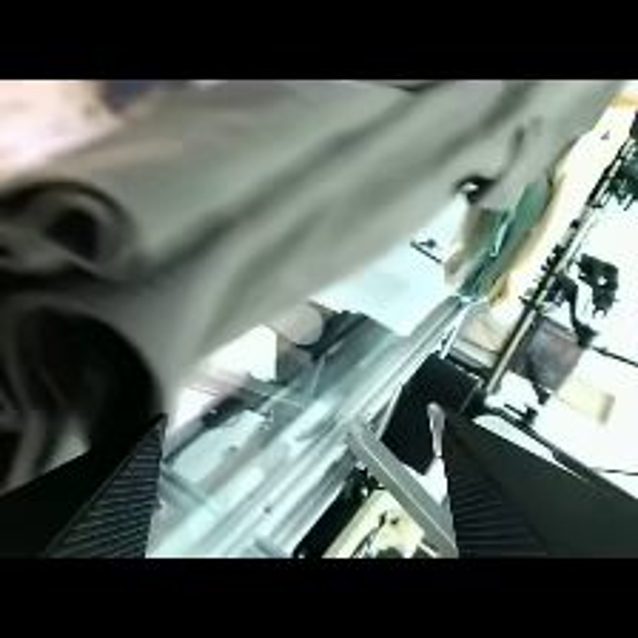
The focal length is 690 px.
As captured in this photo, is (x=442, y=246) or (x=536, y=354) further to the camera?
(x=536, y=354)

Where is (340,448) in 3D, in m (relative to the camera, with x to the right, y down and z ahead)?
(0.042, 0.120, 0.689)

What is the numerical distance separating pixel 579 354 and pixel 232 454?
282.2cm

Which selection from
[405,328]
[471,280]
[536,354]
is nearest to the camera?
[405,328]

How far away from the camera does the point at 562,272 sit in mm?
2742

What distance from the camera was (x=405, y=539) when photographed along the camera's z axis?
1579mm

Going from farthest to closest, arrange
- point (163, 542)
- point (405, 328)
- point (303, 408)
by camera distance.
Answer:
point (405, 328), point (303, 408), point (163, 542)

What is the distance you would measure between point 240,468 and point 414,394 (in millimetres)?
372

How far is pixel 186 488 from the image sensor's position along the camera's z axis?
43.8 centimetres

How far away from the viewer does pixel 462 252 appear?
0.82 m

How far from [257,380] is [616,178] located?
235.2cm

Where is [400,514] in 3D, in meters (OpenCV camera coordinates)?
(0.236, 0.428, 1.586)

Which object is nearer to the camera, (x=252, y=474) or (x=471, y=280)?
(x=252, y=474)

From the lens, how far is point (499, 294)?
995mm

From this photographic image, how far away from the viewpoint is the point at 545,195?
2.926ft

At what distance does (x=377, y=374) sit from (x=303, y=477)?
175 mm

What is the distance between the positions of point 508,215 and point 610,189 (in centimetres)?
179.8

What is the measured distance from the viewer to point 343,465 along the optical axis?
2.645ft

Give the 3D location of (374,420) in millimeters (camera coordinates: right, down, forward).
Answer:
(88, 105, 795)

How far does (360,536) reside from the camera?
1073 millimetres

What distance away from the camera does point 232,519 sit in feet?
1.78

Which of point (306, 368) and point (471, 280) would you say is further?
point (471, 280)

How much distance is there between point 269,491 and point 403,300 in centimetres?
23.5
